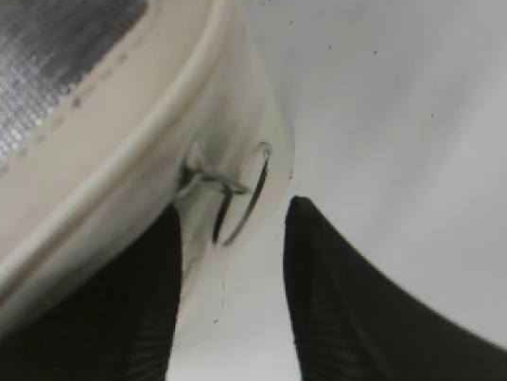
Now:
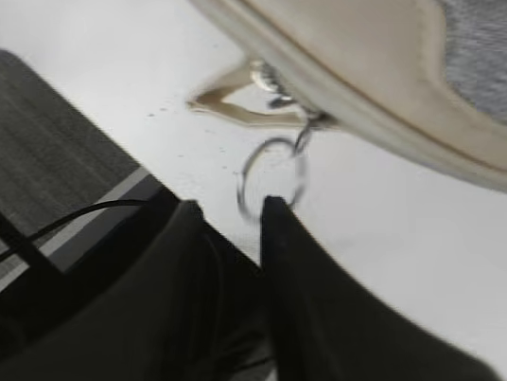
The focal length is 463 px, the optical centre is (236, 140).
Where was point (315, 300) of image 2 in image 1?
on the gripper
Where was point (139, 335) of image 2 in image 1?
on the gripper
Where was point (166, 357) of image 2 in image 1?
on the gripper
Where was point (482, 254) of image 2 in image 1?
out of view
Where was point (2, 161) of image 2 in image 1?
out of view
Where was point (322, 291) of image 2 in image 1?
on the gripper
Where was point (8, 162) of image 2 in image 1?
out of view
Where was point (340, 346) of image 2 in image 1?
on the gripper
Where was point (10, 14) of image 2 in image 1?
out of view
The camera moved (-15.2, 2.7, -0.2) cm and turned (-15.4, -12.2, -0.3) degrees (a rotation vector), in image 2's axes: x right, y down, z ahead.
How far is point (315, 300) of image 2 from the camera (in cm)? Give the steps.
In image 1: it moves with the camera, so can't triangulate
Depth by eye: about 7.5 cm
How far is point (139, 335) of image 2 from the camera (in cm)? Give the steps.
In image 1: it moves with the camera, so can't triangulate
Depth by eye: about 6.6 cm
